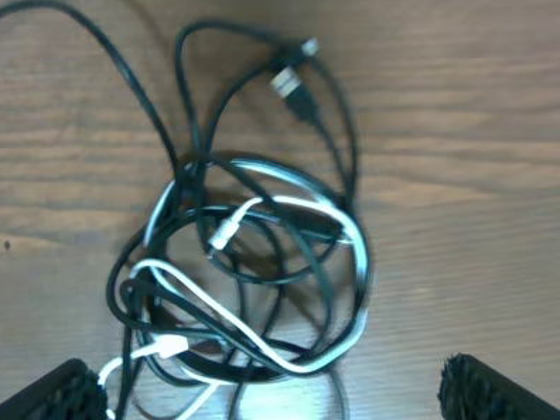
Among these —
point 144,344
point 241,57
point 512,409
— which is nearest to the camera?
point 512,409

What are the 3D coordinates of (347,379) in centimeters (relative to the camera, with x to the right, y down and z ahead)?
(4.1, 10.3, 27.8)

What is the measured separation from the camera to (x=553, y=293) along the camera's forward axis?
29.3cm

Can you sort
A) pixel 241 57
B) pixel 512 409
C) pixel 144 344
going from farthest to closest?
pixel 241 57 → pixel 144 344 → pixel 512 409

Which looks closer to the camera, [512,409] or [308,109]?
[512,409]

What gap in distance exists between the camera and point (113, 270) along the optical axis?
26.5cm

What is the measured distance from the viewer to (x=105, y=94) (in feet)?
0.894

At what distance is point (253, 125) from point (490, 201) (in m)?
0.156

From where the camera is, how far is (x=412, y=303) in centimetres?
28.4

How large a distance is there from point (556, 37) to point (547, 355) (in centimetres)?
20.4

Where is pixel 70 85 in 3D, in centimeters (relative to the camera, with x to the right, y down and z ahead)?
(-12.5, -7.4, 27.1)

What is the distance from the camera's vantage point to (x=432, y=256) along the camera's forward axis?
11.28 inches

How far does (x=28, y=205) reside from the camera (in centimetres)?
26.5

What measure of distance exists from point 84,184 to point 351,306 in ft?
0.577

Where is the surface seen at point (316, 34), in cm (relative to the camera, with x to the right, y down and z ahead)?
(2.2, -10.8, 28.6)

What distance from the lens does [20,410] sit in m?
0.068

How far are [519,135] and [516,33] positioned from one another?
0.066m

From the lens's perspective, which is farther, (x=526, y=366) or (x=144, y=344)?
(x=526, y=366)

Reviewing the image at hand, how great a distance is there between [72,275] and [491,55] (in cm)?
29.2

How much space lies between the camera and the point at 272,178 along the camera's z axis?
0.279 m

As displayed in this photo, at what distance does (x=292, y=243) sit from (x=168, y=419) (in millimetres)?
127

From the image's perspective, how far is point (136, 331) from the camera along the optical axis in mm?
260
